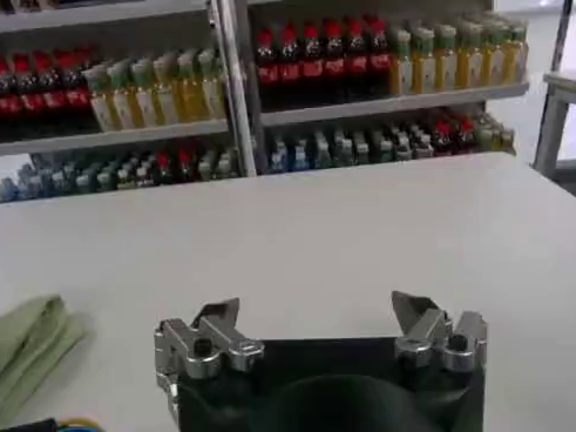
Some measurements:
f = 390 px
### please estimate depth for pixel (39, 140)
About 129.6cm

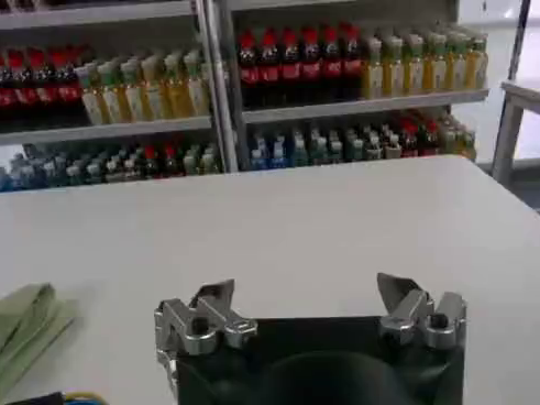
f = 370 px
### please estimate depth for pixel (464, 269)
About 35.9cm

